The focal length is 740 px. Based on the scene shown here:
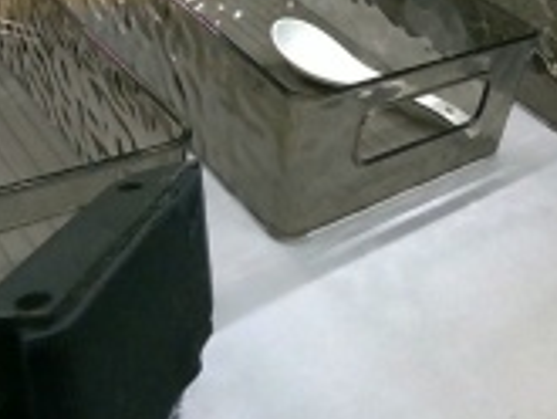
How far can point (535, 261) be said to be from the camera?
33.4 centimetres

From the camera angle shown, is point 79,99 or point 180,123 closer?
point 180,123

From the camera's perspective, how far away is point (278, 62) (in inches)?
17.67

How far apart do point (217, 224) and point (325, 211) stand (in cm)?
4.8

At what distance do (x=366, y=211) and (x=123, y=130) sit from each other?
0.380 ft

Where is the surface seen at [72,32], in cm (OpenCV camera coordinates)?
(-8.4, -7.5, 32.3)

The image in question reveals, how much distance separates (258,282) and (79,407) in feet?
0.79

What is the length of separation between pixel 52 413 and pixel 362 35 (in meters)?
0.42

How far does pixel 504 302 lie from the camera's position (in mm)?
313

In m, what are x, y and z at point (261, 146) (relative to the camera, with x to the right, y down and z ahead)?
(-0.006, -0.027, 0.314)

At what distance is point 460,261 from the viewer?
1.085 ft

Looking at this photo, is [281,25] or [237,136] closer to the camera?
[237,136]

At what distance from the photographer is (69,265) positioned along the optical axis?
0.08 meters

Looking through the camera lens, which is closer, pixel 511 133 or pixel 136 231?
pixel 136 231

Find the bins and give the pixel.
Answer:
(359, 150)

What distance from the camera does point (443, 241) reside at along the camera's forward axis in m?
0.34

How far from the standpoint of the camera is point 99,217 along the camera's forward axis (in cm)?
9.1

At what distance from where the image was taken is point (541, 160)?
397 millimetres
